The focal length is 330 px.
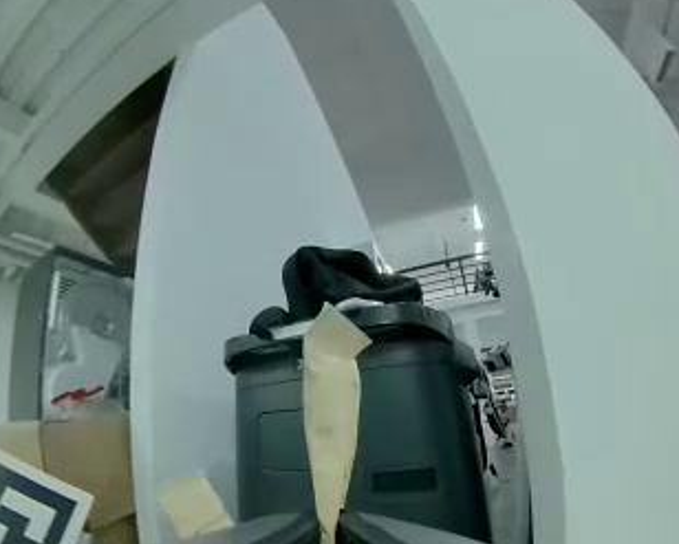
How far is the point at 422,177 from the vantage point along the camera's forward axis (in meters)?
6.22

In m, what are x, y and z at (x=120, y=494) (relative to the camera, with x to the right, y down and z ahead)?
(-0.534, 0.508, 0.589)

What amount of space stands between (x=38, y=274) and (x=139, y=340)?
1.15m

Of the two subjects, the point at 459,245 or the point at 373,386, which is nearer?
the point at 373,386

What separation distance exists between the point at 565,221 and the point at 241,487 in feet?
2.46

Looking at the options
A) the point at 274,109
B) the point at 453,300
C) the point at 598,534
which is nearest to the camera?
the point at 598,534

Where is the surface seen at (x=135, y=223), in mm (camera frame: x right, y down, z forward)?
(-1425, -389, 2168)

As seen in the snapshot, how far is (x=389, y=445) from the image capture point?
21.31 inches

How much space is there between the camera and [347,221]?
277.0 centimetres

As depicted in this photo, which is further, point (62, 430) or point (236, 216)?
point (236, 216)

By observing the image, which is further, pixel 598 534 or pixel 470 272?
pixel 470 272

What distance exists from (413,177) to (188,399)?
19.976ft

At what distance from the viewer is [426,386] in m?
0.58

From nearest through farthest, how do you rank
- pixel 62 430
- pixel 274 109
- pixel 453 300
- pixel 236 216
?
pixel 62 430 < pixel 236 216 < pixel 274 109 < pixel 453 300

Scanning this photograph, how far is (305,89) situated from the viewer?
2654mm

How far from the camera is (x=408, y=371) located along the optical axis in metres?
0.60

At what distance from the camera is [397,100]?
495.3 cm

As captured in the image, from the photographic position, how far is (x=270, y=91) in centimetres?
190.8

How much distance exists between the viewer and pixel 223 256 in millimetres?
1110

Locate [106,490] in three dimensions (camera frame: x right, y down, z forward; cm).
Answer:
(-55.0, 48.2, 56.6)

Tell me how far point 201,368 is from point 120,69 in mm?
1421

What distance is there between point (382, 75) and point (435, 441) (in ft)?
17.00

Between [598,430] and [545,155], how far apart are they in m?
0.25
